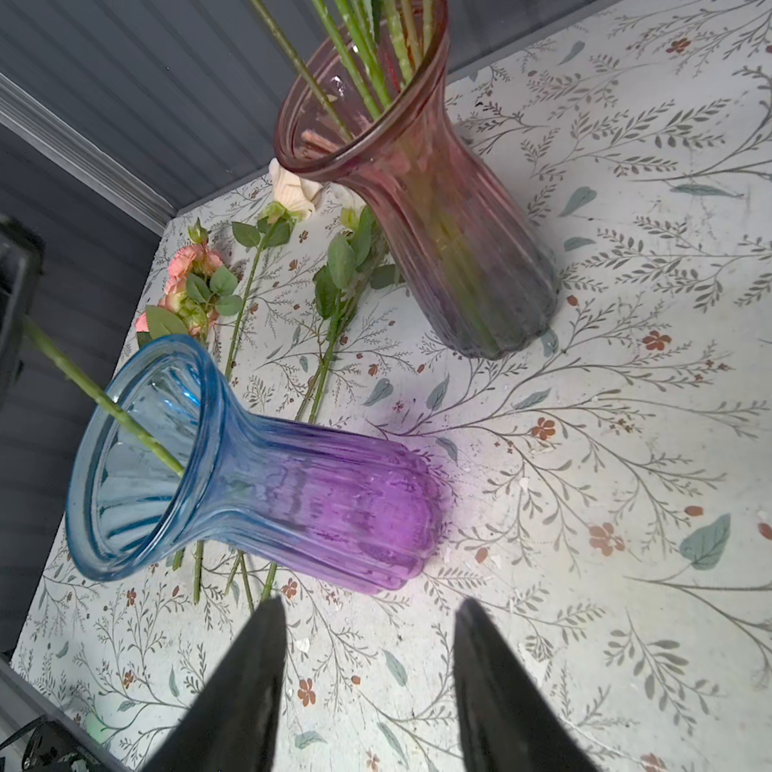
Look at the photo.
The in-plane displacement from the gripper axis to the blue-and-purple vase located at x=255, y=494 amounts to 5.2 centimeters left and 5.3 centimeters down.
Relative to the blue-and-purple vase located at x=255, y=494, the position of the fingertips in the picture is lower.
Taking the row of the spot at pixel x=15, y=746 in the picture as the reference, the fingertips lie above it.
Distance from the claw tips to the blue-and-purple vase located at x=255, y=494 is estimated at 12.5 centimeters.
